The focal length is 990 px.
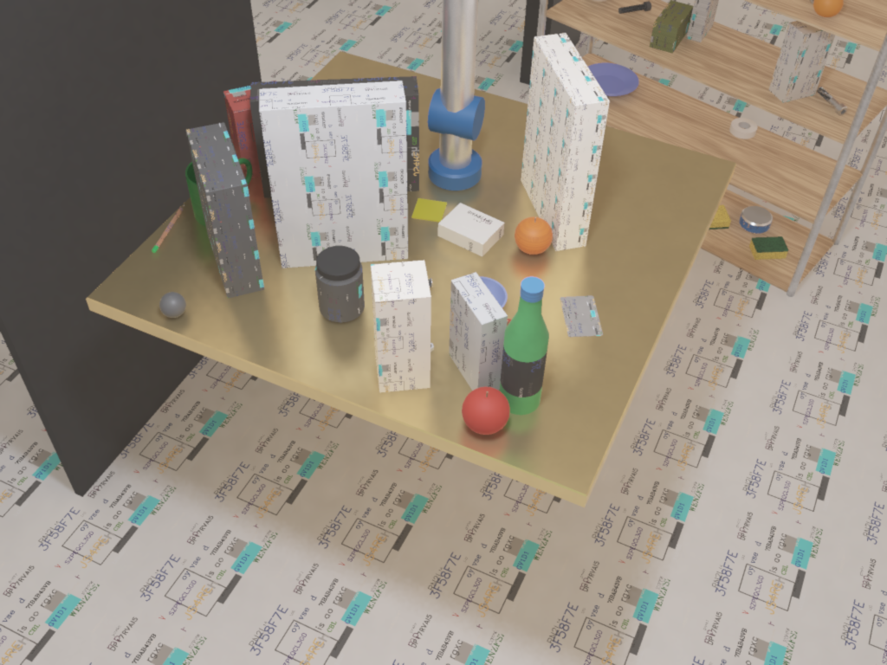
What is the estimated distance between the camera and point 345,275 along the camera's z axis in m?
1.452

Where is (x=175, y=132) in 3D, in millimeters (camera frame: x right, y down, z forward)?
(-541, -403, 1993)

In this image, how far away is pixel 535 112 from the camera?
161.9cm

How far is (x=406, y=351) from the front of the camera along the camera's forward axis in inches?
54.06

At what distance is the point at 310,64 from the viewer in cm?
327.7

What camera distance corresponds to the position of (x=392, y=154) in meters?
1.467

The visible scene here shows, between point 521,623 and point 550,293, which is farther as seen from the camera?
point 521,623

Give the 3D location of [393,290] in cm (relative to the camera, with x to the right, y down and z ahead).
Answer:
(-6.6, -5.6, 130.6)

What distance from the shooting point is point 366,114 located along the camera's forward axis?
1.409m

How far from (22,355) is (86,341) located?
17.2 cm

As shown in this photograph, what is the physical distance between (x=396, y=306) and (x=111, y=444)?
1.114 m

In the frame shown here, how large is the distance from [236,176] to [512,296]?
1.528 feet

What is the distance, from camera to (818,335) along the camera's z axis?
8.133 ft

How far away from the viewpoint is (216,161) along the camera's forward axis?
56.99 inches

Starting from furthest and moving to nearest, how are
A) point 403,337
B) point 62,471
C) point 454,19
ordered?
1. point 62,471
2. point 454,19
3. point 403,337

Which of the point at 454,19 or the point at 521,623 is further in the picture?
the point at 521,623

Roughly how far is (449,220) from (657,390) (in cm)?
92.0
